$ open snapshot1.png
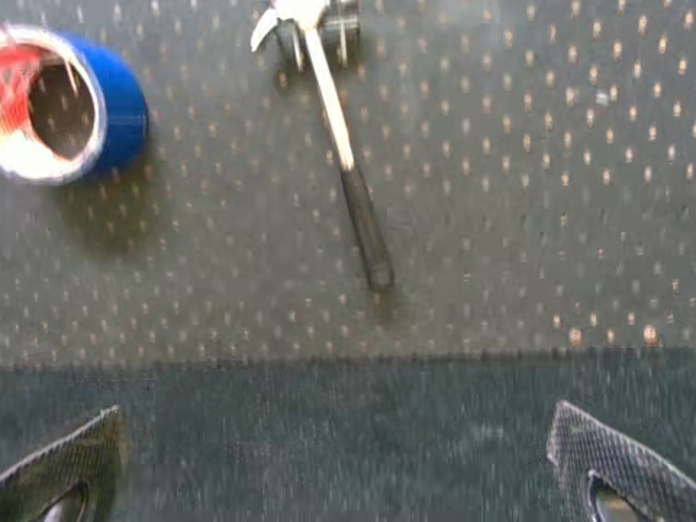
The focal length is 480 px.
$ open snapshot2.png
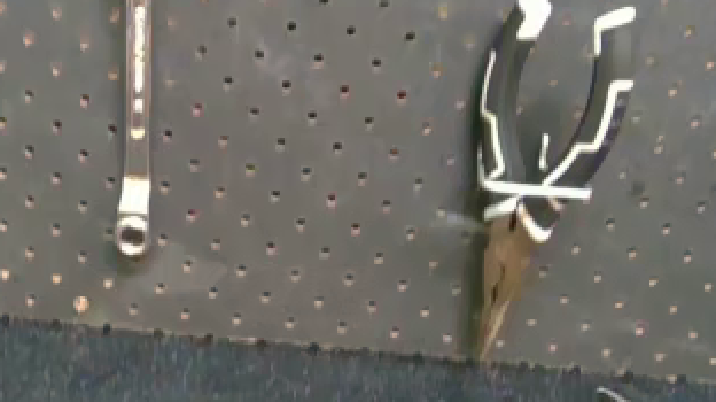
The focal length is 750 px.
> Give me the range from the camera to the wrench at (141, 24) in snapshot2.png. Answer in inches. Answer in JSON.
{"value_in": 11.8}
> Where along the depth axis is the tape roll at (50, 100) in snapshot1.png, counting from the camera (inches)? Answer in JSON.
{"value_in": 12.5}
